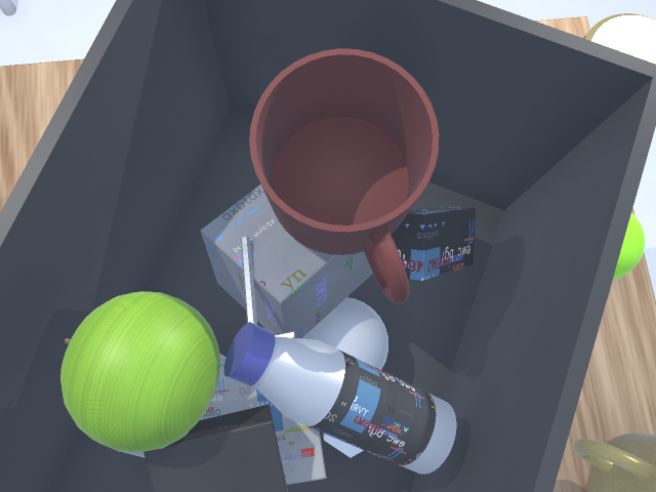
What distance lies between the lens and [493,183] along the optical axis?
469 mm

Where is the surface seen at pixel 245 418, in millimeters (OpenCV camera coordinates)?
(-43, 90, 321)

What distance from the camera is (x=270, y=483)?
1.042ft

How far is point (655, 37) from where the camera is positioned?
429mm

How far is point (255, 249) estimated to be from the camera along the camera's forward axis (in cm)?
37.1

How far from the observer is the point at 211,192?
1.638 ft

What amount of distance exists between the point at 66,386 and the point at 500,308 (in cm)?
26.5

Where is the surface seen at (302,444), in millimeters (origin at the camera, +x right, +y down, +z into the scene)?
(-14, 113, 349)

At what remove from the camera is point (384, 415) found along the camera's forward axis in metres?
0.32

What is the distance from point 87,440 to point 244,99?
0.29 m

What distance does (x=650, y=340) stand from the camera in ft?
1.61

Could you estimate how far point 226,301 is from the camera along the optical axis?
47.9 centimetres

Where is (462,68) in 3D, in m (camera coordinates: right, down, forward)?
(0.075, -0.099, 0.346)

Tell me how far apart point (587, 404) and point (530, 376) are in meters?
0.21

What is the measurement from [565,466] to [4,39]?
4.394ft

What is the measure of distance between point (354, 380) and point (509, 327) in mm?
109

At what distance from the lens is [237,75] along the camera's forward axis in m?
0.46
